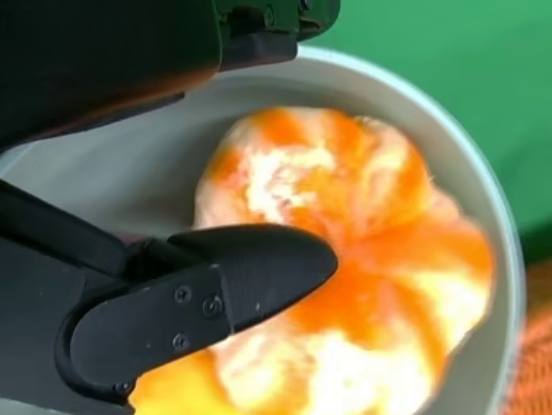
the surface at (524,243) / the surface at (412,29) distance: 14 cm.
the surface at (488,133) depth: 30 cm.
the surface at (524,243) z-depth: 32 cm.
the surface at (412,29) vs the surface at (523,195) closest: The surface at (412,29).
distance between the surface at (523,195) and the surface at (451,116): 6 cm.
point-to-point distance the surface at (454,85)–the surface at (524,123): 5 cm.
